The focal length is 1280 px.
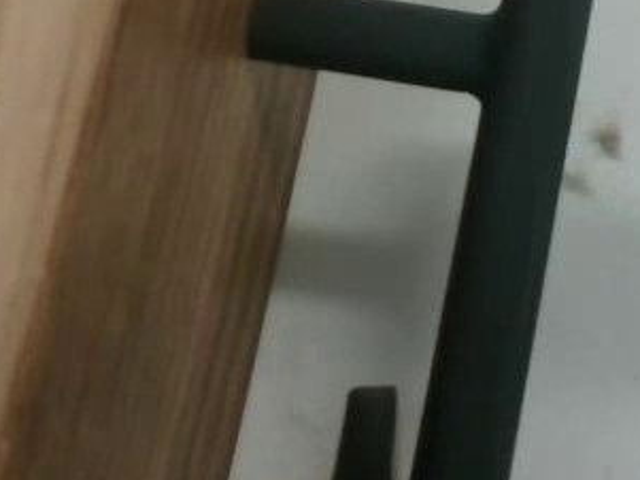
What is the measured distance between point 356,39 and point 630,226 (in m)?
0.10

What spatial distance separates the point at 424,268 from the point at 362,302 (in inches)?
0.59

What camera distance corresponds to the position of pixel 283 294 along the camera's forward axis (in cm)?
27.9

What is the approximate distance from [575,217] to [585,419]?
4.3 cm

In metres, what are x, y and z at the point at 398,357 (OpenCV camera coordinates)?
(0.017, 0.025, 0.272)

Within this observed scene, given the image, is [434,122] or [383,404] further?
[434,122]

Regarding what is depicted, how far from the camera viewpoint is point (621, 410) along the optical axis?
261 mm

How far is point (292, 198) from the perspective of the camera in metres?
0.28

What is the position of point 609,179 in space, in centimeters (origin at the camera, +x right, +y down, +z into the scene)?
(6.2, -1.3, 27.1)

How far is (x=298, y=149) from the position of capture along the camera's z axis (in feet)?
0.90

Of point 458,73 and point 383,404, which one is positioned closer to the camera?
point 383,404

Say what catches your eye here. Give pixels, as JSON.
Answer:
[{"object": "handle", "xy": [507, 236]}]

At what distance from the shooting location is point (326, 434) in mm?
270

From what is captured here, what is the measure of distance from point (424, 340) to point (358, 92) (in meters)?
0.06

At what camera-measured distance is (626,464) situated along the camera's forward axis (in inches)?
10.21

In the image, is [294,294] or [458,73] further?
[294,294]

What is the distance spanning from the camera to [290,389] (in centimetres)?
27.4

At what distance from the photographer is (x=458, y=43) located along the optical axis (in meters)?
0.19
